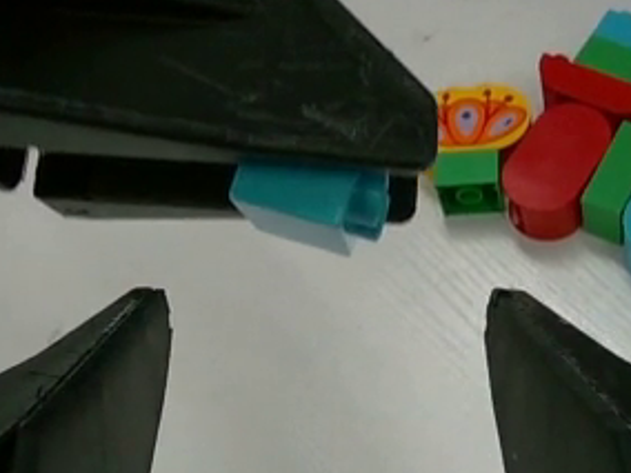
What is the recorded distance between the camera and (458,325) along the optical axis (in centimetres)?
41.8

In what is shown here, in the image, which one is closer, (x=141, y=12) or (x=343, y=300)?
(x=141, y=12)

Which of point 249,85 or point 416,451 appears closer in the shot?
point 249,85

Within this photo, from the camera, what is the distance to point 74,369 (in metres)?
0.104

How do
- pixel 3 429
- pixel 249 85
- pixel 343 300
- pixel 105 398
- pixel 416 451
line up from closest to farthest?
pixel 3 429 → pixel 105 398 → pixel 249 85 → pixel 416 451 → pixel 343 300

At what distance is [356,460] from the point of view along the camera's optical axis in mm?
402

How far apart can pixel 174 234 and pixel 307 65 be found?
36.7cm

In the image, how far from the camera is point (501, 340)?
0.134 metres

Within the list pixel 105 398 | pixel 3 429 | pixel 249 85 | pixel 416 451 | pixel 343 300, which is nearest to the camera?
pixel 3 429

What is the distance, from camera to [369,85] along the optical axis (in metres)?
0.133

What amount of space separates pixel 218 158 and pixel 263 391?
1.012 feet

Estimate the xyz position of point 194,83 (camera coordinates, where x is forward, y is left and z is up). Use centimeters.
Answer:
(13.3, 1.8, 2.3)

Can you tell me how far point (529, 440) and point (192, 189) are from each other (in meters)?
0.085

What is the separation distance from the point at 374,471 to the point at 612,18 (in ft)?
0.826

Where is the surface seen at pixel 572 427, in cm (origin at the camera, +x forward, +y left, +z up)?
(9.5, -2.7, -2.0)

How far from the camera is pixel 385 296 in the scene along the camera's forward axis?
0.437 m

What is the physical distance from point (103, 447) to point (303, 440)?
311 millimetres

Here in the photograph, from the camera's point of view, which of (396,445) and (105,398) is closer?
(105,398)

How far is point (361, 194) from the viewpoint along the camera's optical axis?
13.7cm

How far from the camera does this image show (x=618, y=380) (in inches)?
3.90

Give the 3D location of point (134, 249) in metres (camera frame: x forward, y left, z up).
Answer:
(0.495, 0.102, -0.007)

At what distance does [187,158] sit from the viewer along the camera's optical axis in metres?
0.137
